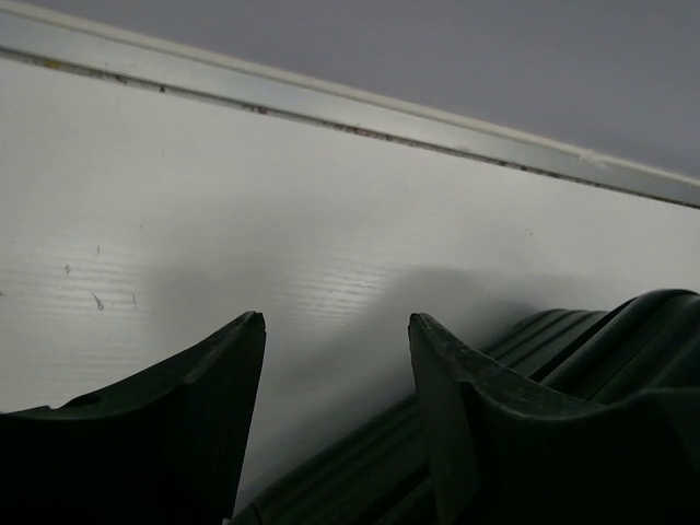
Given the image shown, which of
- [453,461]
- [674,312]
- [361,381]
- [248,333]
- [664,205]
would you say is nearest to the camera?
[453,461]

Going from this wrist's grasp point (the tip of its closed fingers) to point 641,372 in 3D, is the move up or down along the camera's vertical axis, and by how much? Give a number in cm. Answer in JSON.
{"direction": "down", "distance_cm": 3.6}

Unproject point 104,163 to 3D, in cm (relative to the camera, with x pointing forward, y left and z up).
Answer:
(25.9, 15.2, 6.2)

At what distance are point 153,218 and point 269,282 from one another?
8.4 centimetres

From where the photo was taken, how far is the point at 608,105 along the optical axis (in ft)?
1.077

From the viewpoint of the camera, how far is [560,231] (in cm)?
39.2

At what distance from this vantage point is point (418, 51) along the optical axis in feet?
0.911

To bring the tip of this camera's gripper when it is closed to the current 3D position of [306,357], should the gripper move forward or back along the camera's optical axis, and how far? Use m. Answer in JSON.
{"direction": "forward", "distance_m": 0.151}

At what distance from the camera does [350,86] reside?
31.8cm

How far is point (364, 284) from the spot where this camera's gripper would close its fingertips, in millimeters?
170

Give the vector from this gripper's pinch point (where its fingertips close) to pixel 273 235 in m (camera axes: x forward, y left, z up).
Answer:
(0.145, 0.049, 0.037)

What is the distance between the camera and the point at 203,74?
11.16 inches

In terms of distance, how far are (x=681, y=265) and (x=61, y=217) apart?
22.18 inches

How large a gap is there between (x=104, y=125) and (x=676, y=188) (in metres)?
0.535

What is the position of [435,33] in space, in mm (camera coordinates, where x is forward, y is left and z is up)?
(262, -51, 143)

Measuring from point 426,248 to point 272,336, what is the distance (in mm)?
137

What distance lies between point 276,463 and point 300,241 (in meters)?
0.154

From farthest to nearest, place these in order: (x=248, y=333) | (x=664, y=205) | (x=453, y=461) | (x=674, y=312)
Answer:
(x=664, y=205), (x=674, y=312), (x=248, y=333), (x=453, y=461)

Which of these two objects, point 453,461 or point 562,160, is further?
point 562,160

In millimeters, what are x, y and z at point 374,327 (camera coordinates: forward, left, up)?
(320, -16, -46)

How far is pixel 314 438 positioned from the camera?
301mm

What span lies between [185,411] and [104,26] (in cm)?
27.7

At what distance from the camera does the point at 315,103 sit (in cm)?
31.2

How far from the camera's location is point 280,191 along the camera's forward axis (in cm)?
29.8

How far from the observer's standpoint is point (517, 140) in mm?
381

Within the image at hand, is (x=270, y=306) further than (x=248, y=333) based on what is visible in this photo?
Yes

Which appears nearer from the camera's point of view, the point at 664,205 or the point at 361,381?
the point at 361,381
